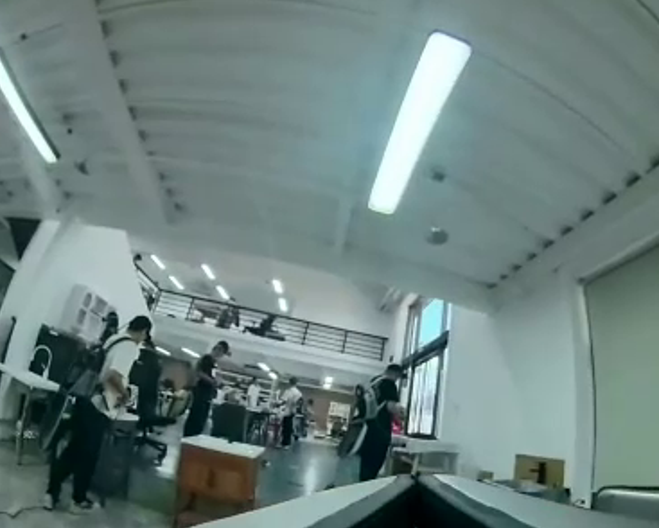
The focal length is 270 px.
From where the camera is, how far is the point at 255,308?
462.5 cm

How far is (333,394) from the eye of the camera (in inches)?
177.34

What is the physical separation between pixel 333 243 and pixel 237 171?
111.4cm

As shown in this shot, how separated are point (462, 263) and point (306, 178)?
1.70 metres

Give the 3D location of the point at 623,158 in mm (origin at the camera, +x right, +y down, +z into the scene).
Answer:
(1793, -866, 1162)

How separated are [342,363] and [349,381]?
0.46 m

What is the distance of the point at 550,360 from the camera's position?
5.478 ft

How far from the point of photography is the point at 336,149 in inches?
78.67

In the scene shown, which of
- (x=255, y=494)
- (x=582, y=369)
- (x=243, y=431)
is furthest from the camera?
(x=243, y=431)

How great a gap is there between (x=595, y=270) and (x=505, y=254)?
0.86 m

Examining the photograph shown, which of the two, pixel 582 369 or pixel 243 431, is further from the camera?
pixel 243 431

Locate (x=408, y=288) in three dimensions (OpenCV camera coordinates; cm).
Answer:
(80.6, 23.3, 275.3)

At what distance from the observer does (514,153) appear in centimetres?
154.6

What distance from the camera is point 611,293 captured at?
144.1 centimetres

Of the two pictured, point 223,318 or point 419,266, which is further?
point 223,318

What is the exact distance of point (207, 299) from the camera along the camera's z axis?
15.151 ft

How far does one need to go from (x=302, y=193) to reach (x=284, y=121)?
658 mm

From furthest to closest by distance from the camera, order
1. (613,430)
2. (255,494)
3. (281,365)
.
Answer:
(281,365)
(255,494)
(613,430)

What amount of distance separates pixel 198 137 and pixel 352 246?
1.68 m

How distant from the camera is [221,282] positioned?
469.5 centimetres

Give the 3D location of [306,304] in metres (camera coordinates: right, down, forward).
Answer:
(-0.406, 0.670, 4.712)

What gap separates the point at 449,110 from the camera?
4.933ft
